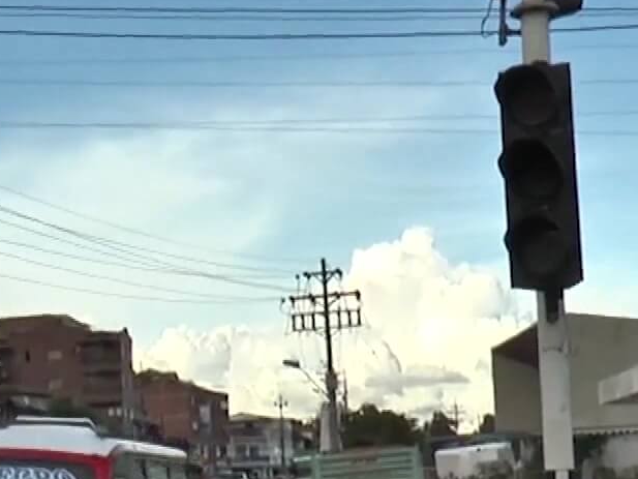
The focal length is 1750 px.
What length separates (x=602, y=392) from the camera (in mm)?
49967

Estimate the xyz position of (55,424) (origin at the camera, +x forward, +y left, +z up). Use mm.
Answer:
(16918, 2572, -1803)

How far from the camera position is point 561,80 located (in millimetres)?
7343

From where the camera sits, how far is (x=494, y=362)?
2627 inches

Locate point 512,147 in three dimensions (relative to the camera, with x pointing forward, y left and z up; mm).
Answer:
(7307, -791, 374)

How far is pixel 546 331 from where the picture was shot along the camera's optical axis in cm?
737

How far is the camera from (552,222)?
23.8 ft

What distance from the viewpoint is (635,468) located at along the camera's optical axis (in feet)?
112

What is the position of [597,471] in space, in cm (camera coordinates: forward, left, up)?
(3489, -551, -460)

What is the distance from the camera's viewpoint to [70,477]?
48.1ft

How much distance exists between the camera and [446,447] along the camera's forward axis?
68193 millimetres

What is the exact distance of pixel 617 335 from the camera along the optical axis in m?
64.0
